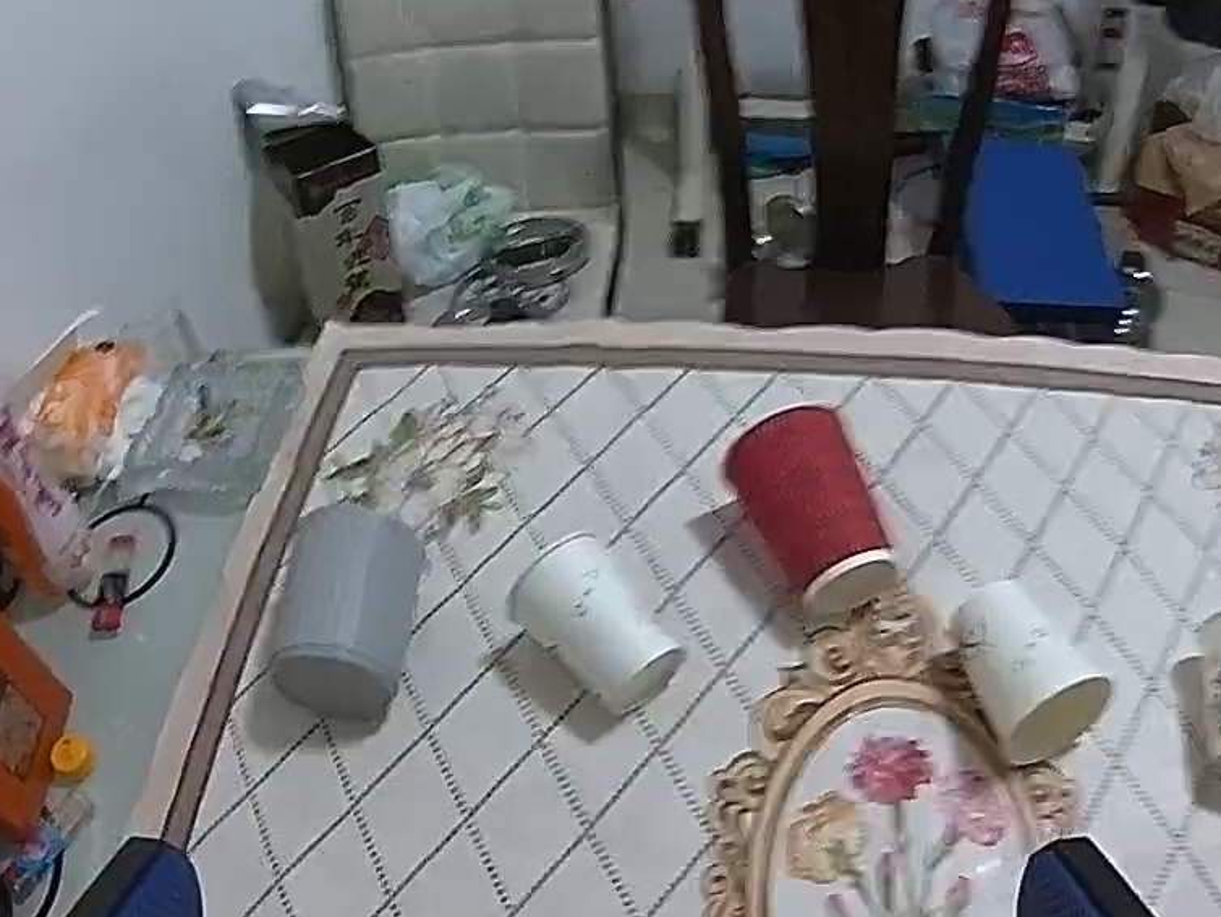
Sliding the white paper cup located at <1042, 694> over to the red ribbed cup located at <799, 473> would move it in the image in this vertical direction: up.
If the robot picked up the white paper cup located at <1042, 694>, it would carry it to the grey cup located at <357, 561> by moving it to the left in the frame.
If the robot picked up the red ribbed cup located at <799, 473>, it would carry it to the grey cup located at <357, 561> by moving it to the left in the frame.
